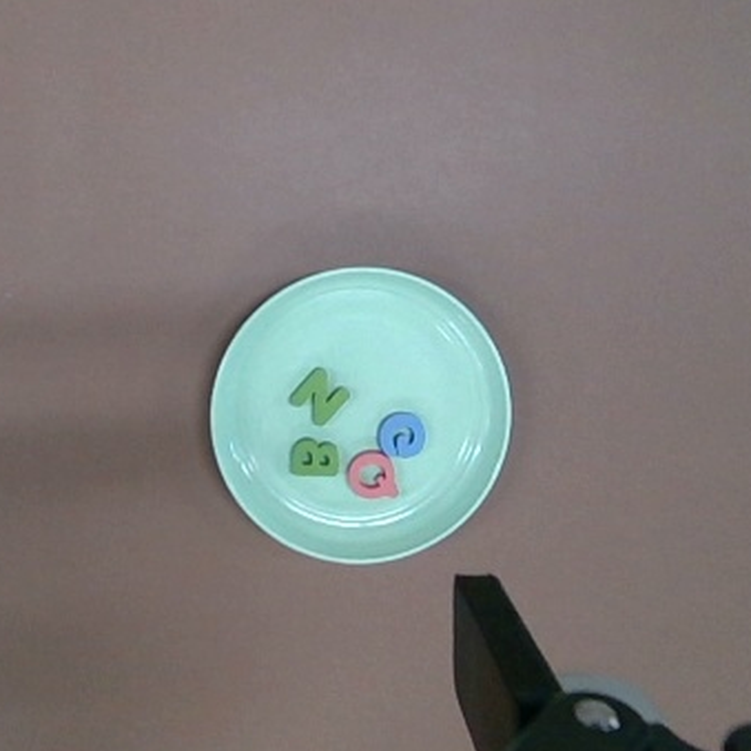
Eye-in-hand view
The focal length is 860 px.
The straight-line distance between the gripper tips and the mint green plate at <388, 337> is 17 in.
